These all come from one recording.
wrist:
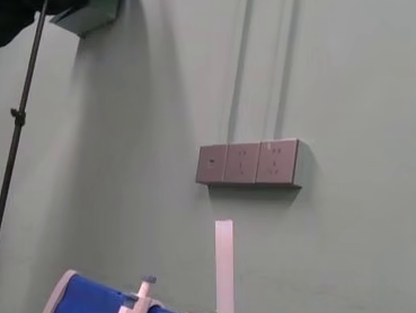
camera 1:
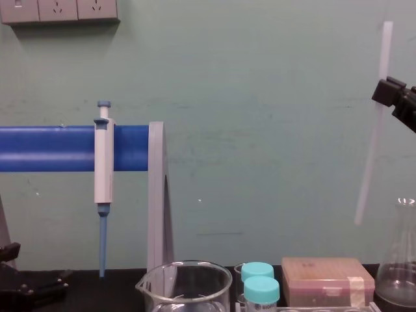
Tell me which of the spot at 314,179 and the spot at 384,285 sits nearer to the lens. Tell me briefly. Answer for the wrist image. It's the spot at 384,285.
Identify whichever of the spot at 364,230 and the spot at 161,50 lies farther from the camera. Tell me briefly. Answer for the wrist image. The spot at 161,50 is deeper.
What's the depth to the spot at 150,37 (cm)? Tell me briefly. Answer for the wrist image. 134.6cm, roughly.
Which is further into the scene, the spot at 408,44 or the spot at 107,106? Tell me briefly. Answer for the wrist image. The spot at 107,106 is further.
